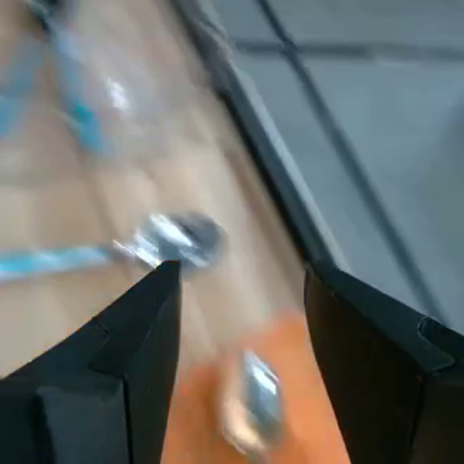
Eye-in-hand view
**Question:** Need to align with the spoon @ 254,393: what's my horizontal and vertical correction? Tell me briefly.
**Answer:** Approximately 16 millimeters right and 146 millimeters down.

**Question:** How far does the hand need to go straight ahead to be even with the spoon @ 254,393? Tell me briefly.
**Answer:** I'd say 121 millimeters.

